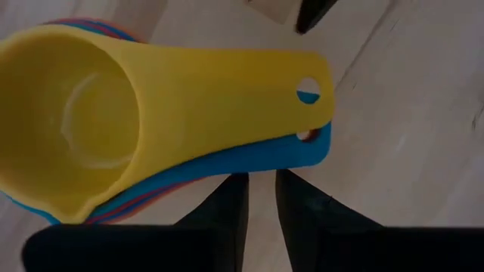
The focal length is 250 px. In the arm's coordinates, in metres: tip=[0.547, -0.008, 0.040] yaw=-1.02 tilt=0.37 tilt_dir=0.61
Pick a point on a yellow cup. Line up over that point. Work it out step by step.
Yellow cup: pixel (83, 113)
Going straight down, the gripper lands at: (261, 171)
Error right in the picture ≈ -0.080 m
Error up in the picture ≈ 0.029 m
Picture right, in the arm's axes = (cos(yaw), sin(yaw)) = (cos(-1.02), sin(-1.02)) = (0.523, -0.852)
Picture up, in the arm's axes = (-sin(yaw), cos(yaw)) = (0.852, 0.523)
Move = error right × picture right + error up × picture up = -0.080 × (0.523, -0.852) + 0.029 × (0.852, 0.523) = (-0.017, 0.083) m
New position = tip + move = (0.547, -0.008) + (-0.017, 0.083) = (0.530, 0.075) m
Distance to move = √((-0.017)² + 0.083²) = 0.085 m
Lined up already (within 0.02 m)? 0.085 ≥ 0.02, so no
